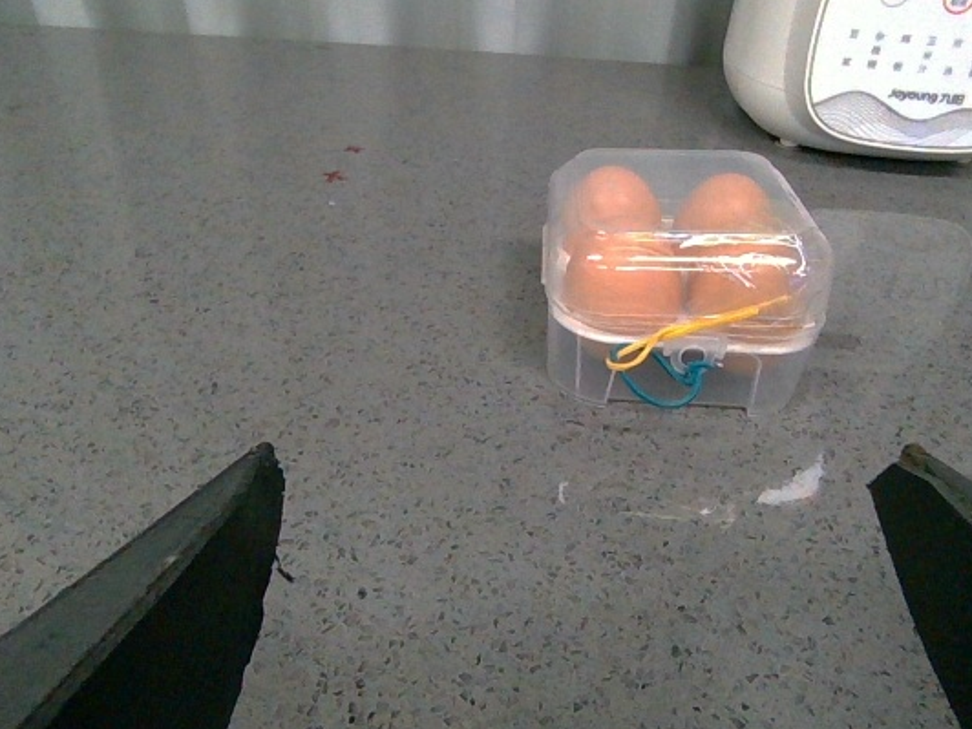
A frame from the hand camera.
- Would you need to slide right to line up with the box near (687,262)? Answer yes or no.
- Yes
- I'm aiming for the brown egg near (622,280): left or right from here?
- Hmm, right.
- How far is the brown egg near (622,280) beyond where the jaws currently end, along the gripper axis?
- 5.7 inches or so.
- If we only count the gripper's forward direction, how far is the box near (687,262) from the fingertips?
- About 5.7 inches along the axis.
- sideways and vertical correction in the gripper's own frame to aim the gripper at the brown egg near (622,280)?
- You'd move 1.1 inches to the right and 1.7 inches down.
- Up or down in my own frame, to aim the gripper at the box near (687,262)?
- In the end effector's frame, the vertical direction toward the box near (687,262) is down.
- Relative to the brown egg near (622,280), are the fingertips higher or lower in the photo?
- The fingertips are lower in the photo.
